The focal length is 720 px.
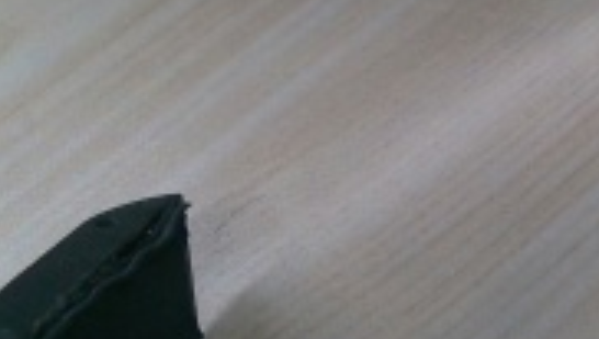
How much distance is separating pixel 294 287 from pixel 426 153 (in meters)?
0.030

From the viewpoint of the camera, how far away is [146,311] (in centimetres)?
8.2

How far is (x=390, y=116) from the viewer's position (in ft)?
0.396

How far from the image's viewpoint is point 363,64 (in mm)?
127

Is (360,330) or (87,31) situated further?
(87,31)

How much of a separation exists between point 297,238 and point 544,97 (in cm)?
4.8

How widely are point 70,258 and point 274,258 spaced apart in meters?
0.038

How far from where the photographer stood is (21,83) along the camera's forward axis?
0.449 ft

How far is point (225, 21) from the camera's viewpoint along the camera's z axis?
13.7 centimetres

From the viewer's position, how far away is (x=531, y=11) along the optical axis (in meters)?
0.127

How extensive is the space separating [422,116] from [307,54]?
2.5 cm

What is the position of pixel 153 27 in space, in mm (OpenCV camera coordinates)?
(-26, -26, 139)

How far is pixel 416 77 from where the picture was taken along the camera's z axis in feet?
0.406

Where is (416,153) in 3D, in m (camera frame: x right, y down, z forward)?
(0.019, -0.003, 0.116)

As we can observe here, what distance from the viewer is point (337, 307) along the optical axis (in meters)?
0.106

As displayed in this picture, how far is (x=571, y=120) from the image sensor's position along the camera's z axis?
11.4 centimetres

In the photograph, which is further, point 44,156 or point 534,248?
point 44,156

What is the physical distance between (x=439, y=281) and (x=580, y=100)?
0.041 m

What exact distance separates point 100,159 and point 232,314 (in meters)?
0.037

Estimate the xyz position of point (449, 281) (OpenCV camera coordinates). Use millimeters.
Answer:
(23, 17, 105)
